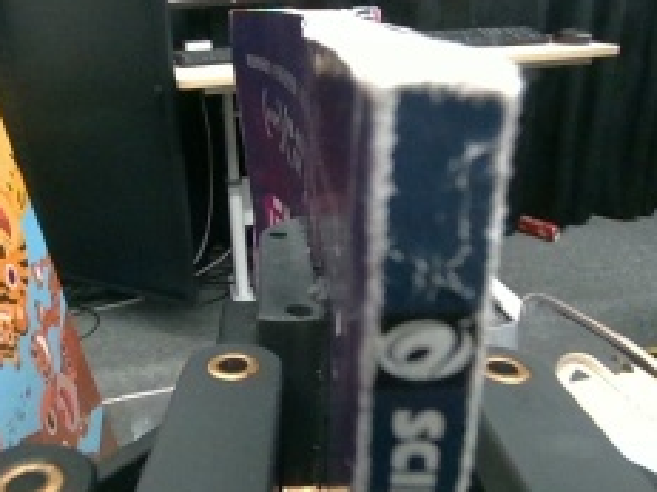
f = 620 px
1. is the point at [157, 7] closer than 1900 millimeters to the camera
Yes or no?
Yes
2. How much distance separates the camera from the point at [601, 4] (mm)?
2165 millimeters
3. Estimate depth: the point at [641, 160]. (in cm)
242.8 centimeters
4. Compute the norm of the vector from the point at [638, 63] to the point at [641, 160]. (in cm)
36.2 centimeters
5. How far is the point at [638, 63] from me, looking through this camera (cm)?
229.4 centimeters
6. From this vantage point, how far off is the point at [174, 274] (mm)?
1637 millimeters
